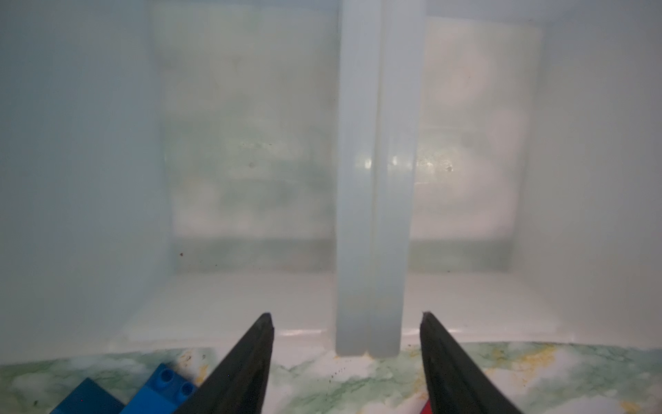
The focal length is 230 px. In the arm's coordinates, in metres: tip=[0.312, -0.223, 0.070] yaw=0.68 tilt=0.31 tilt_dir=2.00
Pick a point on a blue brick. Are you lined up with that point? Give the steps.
Blue brick: pixel (166, 390)
Spot straight below the gripper: (335, 260)
Gap right in the picture ≈ -0.112 m
Gap up in the picture ≈ -0.078 m
Picture right, in the arm's axes = (cos(yaw), sin(yaw)) = (cos(0.68), sin(0.68)) = (0.778, 0.629)
Picture up, in the arm's axes = (-sin(yaw), cos(yaw)) = (-0.629, 0.778)
Move = gap right × picture right + gap up × picture up = -0.112 × (0.778, 0.629) + (-0.078) × (-0.629, 0.778) = (-0.038, -0.131) m
Target = tip + move = (0.312, -0.223) + (-0.038, -0.131) = (0.274, -0.354) m
Length of the move = √((-0.038)² + (-0.131)²) = 0.136 m
Lined up (within 0.02 m)? 0.136 ≥ 0.02, so no
